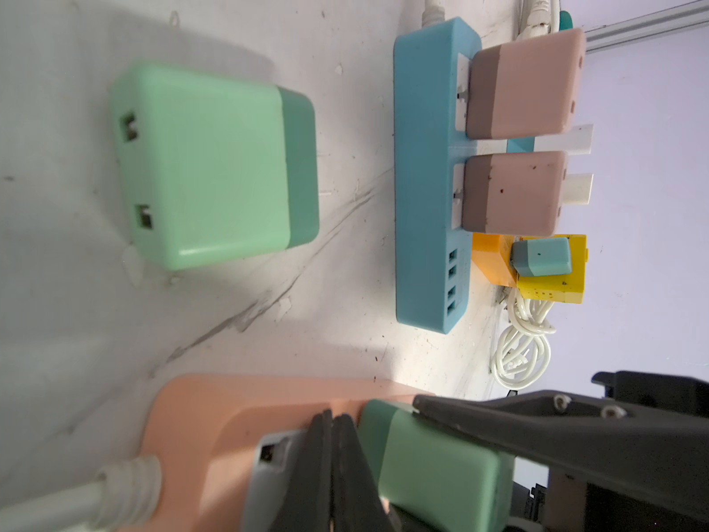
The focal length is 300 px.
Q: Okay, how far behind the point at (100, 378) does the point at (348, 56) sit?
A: 58 mm
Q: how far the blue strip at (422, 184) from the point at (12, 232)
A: 159 mm
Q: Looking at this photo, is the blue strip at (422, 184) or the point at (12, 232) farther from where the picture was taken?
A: the blue strip at (422, 184)
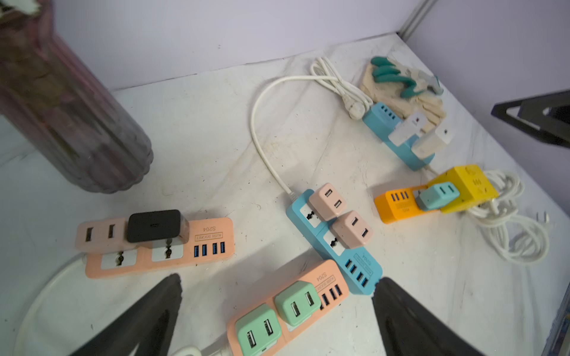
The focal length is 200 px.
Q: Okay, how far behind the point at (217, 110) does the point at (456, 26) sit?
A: 204 mm
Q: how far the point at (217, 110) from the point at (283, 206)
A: 206 mm
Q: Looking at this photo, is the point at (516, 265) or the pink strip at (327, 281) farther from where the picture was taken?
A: the point at (516, 265)
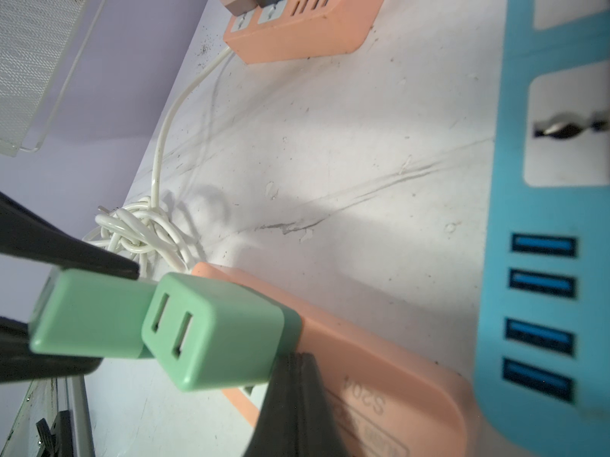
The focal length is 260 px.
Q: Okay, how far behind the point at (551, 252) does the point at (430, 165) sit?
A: 55 mm
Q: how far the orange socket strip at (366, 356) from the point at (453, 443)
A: 28 mm
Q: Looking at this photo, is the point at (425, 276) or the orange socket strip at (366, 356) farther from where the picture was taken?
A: the point at (425, 276)
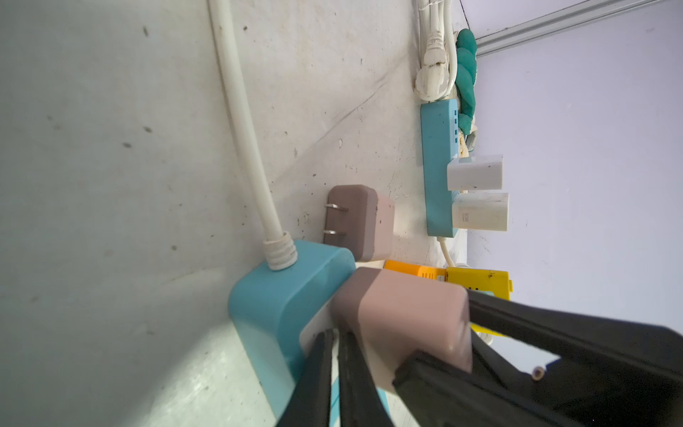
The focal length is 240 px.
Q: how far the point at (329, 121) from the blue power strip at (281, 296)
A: 102 mm
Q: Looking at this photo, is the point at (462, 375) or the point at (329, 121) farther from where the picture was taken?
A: the point at (329, 121)
